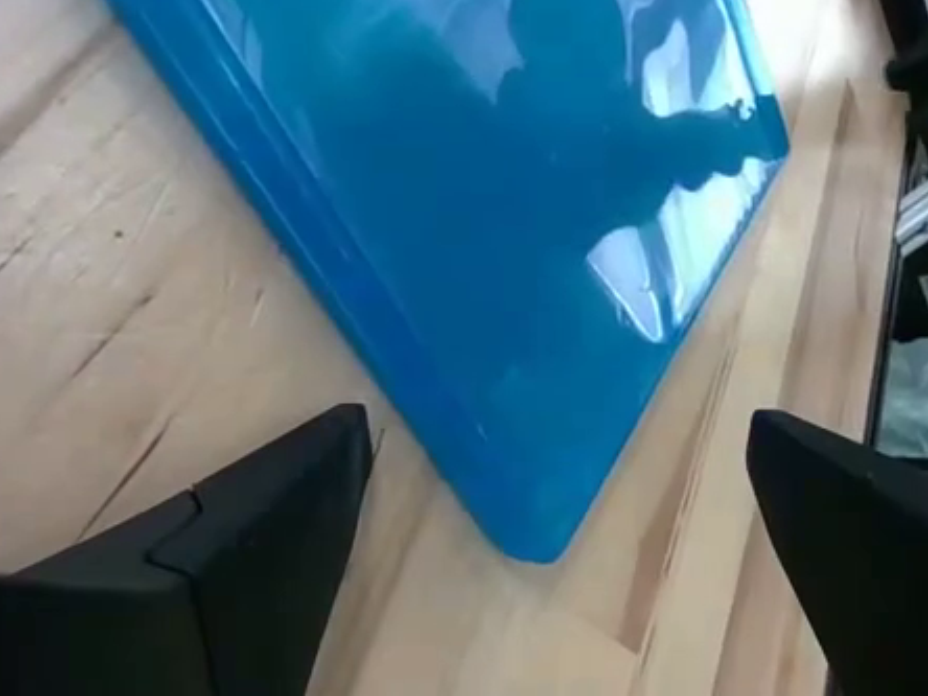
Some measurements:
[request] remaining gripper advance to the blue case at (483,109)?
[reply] That'd be 43 mm.
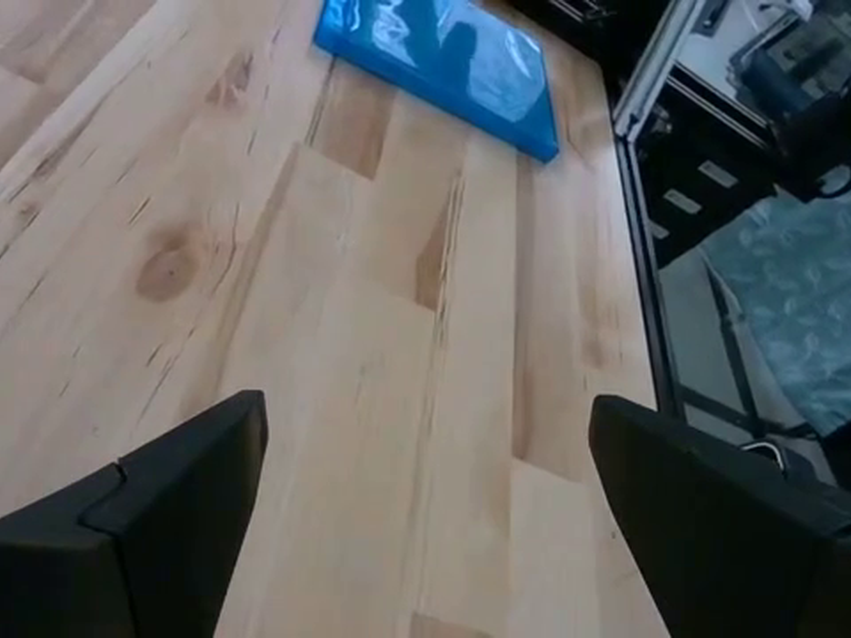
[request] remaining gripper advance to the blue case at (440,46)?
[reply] That'd be 316 mm.
